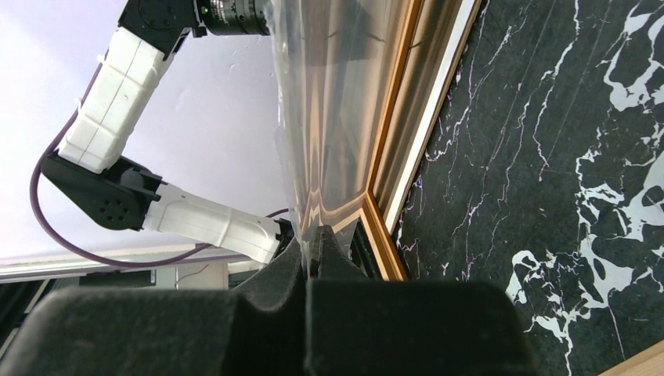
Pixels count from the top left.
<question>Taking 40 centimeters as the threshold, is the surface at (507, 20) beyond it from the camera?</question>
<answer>No.</answer>
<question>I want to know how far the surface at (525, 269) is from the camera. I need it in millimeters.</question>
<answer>212 millimeters.</answer>
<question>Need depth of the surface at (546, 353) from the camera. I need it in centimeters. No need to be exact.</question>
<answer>20 centimeters.</answer>
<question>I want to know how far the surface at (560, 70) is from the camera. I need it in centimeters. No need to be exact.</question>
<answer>18 centimeters.</answer>
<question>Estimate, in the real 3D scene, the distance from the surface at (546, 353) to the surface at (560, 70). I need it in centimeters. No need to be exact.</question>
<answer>16 centimeters.</answer>
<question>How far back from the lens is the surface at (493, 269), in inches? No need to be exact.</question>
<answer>9 inches.</answer>
